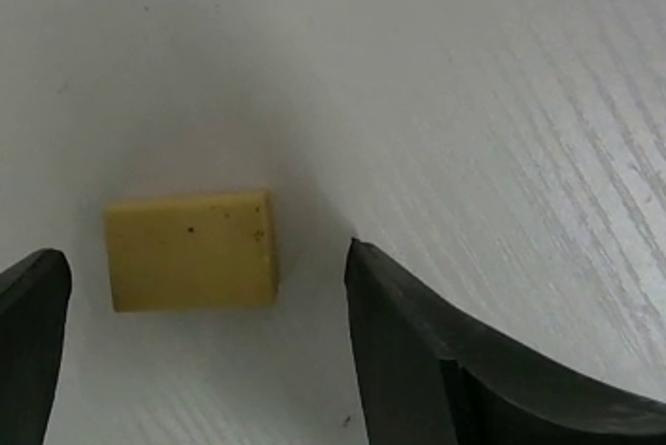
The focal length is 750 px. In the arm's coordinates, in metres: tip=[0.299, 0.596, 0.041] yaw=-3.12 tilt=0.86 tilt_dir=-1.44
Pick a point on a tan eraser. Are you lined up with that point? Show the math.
Tan eraser: pixel (180, 250)
Where the gripper would land if lowered straight down: (206, 262)
Offset right in the picture: about -0.004 m
Offset up in the picture: about 0.003 m
Picture right, in the arm's axes = (cos(yaw), sin(yaw)) = (cos(-3.12), sin(-3.12)) = (-1.000, -0.022)
Picture up, in the arm's axes = (-sin(yaw), cos(yaw)) = (0.022, -1.000)
Move = offset right * picture right + offset up * picture up = -0.004 * (-1.000, -0.022) + 0.003 * (0.022, -1.000) = (0.004, -0.003) m
Goal = tip + move = (0.299, 0.596) + (0.004, -0.003) = (0.303, 0.593) m
Length of the move = sqrt(0.004^2 + (-0.003)^2) = 0.005 m
Lined up (within 0.02 m)? 0.005 < 0.02, so yes
